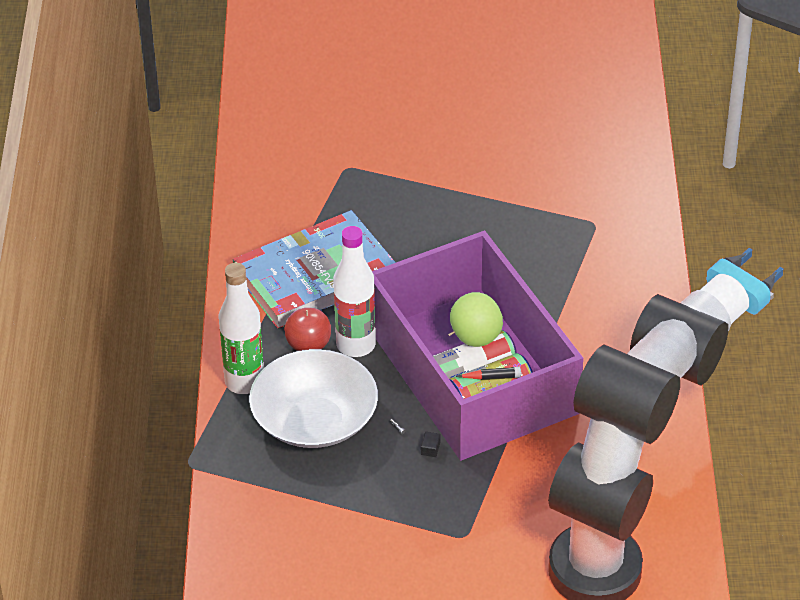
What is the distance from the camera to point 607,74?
4085mm

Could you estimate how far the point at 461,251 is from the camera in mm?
3637

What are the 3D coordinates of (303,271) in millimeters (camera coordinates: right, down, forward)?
(-150, -44, 3715)

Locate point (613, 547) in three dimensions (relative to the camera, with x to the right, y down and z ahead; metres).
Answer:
(0.289, 0.335, 3.244)

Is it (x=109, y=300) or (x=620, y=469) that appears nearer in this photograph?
(x=620, y=469)

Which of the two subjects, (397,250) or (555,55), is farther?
(555,55)

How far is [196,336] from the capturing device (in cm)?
496.7

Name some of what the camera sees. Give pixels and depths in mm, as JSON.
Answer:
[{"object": "bowl", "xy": [313, 398], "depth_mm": 3562}, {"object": "bottle", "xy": [354, 298], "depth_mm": 3537}]

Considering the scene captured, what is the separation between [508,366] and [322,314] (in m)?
0.302

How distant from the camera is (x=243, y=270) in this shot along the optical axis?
3.431 m

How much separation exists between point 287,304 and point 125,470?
882mm

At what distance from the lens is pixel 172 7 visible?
225.74 inches

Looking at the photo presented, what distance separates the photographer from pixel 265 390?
3.539m

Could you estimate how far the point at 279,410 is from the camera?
11.620 ft

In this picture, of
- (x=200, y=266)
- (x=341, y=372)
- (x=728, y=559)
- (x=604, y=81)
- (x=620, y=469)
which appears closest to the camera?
(x=620, y=469)

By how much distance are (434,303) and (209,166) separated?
1.742 m

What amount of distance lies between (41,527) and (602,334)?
2.940 ft

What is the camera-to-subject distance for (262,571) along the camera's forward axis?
334.1 cm
